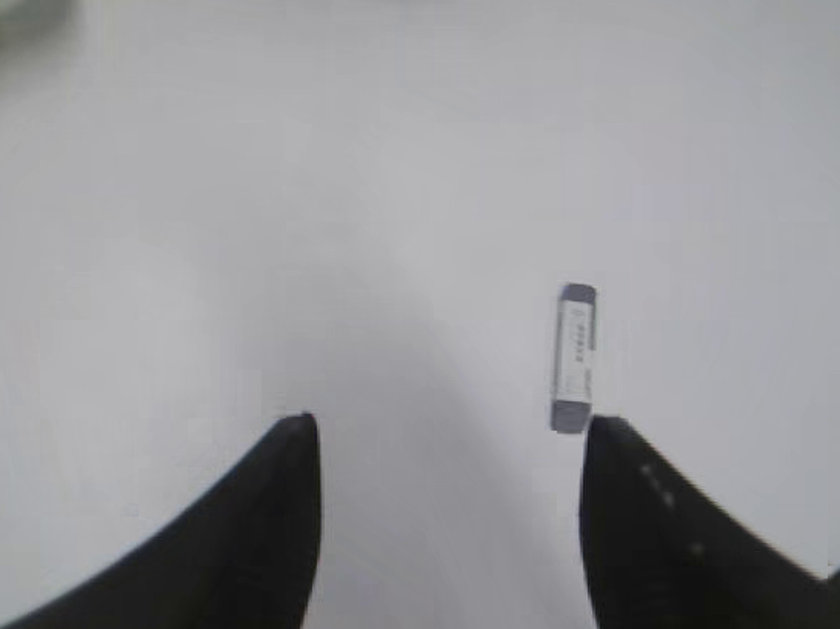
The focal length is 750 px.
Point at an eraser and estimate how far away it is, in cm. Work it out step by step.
Location: (573, 359)
Edge pixels: (569, 434), (578, 284)
Size in the image = √((578 − 569)² + (434 − 284)²) = 150 px
Actual size ≈ 6.4 cm
Distance = focal length × actual size / size in the image = 750 × 6.4 / 150 = 32.0 cm
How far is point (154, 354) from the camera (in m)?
0.30
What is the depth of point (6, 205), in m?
0.30
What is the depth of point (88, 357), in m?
0.29
